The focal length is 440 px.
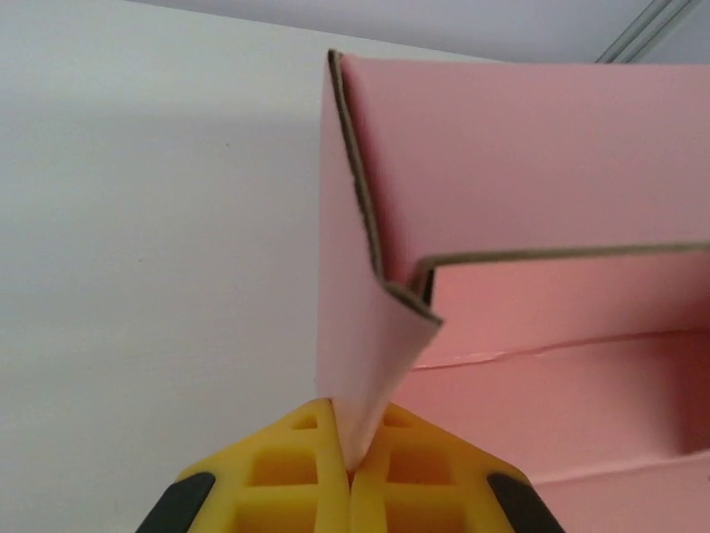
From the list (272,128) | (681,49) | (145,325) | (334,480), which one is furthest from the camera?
(681,49)

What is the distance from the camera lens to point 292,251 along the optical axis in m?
0.336

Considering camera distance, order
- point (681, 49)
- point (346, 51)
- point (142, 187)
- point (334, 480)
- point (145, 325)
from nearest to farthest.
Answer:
1. point (334, 480)
2. point (145, 325)
3. point (142, 187)
4. point (346, 51)
5. point (681, 49)

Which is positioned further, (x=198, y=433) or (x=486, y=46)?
(x=486, y=46)

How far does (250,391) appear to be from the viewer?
278 millimetres

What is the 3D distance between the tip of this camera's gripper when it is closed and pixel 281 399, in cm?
20.2

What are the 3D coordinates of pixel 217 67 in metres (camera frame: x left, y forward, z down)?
(0.121, 0.395, -0.182)

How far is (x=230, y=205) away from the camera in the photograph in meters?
0.335

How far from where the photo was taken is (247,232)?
0.330 m

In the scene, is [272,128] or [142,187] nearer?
[142,187]

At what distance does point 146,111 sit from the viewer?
34.6 cm

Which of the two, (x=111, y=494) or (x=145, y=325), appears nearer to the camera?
(x=111, y=494)

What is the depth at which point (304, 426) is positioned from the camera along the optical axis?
0.263 ft

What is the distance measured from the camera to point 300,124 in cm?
39.9

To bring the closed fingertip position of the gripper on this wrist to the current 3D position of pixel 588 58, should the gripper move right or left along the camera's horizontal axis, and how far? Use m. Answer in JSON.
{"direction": "right", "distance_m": 0.366}

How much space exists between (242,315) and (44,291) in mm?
119

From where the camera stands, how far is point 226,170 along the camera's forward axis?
1.143ft

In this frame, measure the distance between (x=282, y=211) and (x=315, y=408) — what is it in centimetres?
27.7

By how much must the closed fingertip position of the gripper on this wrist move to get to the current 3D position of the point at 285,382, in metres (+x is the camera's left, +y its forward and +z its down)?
(0.045, 0.196, 0.042)

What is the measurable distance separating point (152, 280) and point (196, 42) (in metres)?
0.243

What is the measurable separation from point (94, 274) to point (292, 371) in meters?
0.142

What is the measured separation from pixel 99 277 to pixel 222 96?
0.639 ft

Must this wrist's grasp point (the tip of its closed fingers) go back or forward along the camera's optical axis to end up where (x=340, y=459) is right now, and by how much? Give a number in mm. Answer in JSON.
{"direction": "back", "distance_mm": 25}

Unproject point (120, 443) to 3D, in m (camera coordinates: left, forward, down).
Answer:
(0.129, 0.240, 0.099)

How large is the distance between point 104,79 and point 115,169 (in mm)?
89

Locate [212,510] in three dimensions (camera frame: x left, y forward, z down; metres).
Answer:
(0.018, 0.055, 0.031)

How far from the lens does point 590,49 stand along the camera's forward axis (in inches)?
25.60
